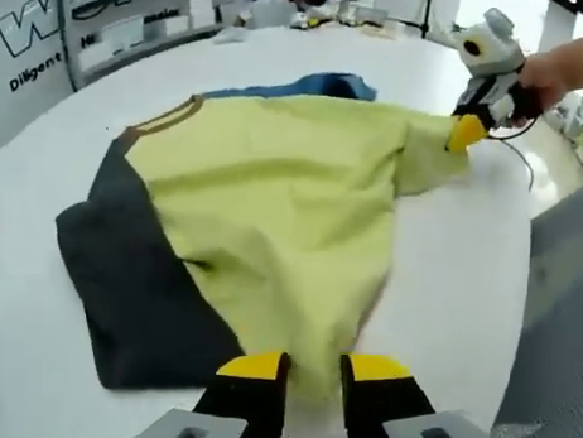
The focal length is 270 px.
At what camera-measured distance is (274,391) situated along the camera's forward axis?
7.4cm

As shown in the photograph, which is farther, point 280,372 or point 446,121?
point 446,121

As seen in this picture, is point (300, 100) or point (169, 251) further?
point (300, 100)

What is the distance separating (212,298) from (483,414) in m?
0.20

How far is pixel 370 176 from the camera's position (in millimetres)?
229

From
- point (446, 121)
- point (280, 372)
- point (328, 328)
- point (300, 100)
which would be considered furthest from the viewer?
point (300, 100)

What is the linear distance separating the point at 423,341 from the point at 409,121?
0.727 ft

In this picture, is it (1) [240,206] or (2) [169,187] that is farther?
(2) [169,187]

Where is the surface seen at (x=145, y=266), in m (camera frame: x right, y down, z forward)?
(-0.108, 0.033, 0.174)

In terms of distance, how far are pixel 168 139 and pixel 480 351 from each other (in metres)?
0.38

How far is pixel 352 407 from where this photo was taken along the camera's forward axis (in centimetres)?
6.4

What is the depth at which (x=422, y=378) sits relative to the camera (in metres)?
0.13

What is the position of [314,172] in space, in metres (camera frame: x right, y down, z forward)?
(0.020, -0.040, 0.227)

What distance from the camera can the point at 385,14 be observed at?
90.18 inches

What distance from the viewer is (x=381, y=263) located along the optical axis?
0.588 ft

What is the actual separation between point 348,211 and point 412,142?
0.12 meters

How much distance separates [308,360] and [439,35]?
354.3cm

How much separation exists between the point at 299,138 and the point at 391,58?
0.65 metres

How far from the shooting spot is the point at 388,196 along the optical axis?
8.56 inches

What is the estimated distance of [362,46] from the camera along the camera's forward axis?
2.594 ft

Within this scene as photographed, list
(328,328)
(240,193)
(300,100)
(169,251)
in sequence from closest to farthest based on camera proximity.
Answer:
(328,328), (169,251), (240,193), (300,100)

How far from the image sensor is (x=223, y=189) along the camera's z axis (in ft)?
0.71

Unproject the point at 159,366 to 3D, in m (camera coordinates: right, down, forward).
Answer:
(-0.082, 0.087, 0.130)
